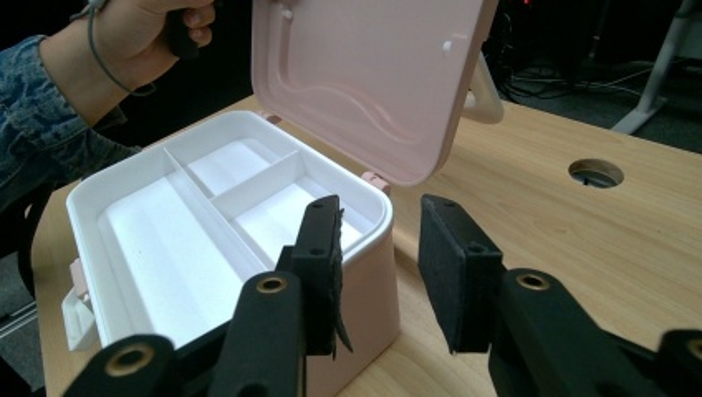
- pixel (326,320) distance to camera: 0.075 m
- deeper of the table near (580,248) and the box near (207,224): the table
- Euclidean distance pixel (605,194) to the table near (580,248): 0.081 m
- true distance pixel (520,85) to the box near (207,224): 1.924 m
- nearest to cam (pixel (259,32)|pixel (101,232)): pixel (101,232)
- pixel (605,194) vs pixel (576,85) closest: pixel (605,194)
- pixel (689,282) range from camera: 0.274 m
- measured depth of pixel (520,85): 1.813 m
